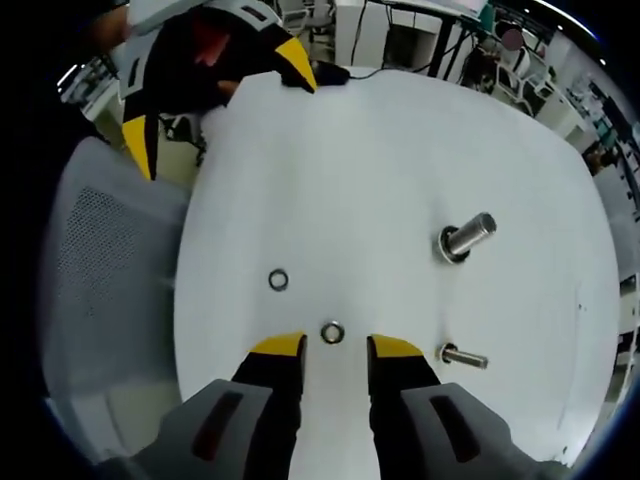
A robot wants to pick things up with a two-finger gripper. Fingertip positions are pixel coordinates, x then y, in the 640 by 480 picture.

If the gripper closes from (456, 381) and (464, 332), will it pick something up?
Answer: Yes

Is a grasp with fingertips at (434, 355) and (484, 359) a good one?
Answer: Yes

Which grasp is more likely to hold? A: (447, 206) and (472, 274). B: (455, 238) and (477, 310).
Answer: A

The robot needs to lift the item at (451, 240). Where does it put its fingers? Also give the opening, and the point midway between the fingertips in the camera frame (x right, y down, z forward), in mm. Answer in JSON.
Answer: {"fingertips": [[452, 217], [477, 260]], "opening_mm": 41, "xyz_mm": [111, -5, 145]}

